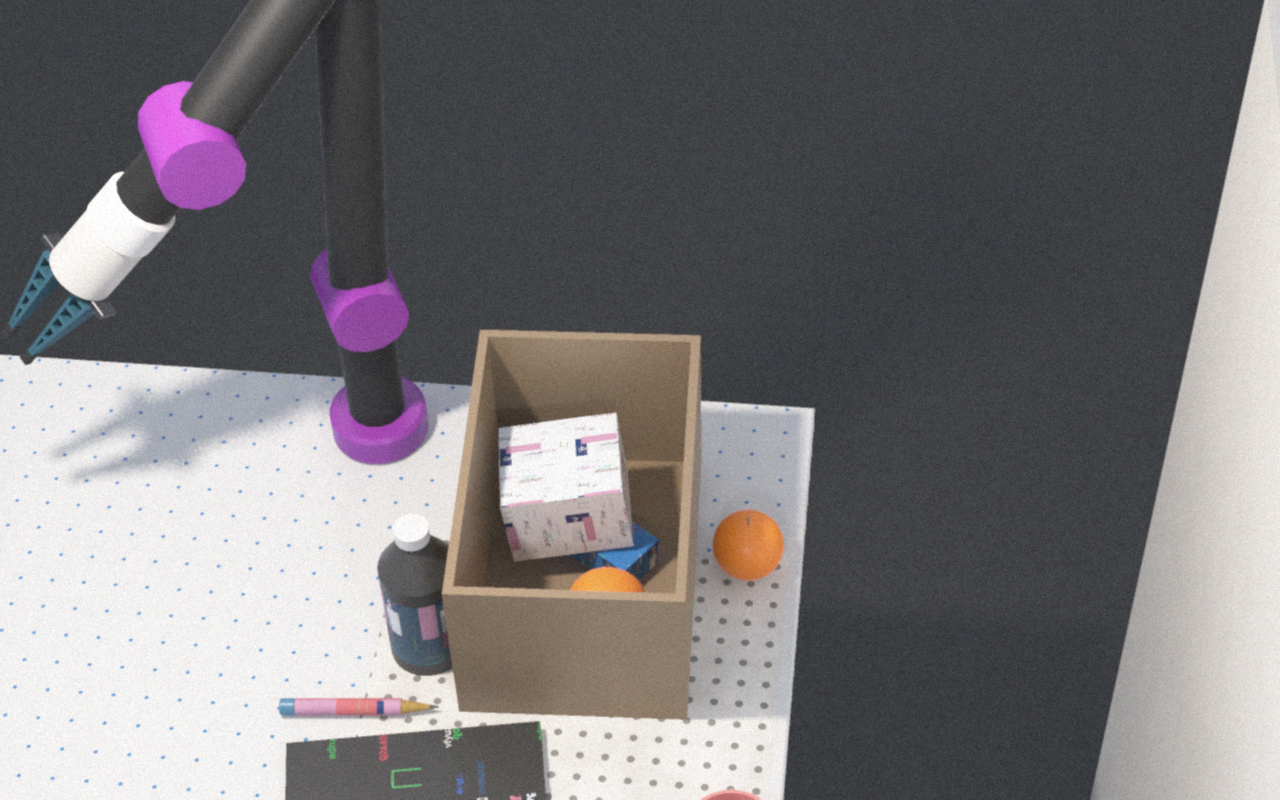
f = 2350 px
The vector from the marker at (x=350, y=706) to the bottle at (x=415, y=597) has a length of 13 cm.
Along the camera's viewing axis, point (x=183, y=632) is 212 cm out.
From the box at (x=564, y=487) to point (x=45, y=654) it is 49 cm.
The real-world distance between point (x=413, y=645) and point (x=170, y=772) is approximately 23 cm.
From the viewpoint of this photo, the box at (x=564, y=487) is 208 cm away.
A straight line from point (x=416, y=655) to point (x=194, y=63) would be 189 cm long.
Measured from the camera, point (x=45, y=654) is 211 cm away.
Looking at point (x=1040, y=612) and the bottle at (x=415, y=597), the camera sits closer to the bottle at (x=415, y=597).
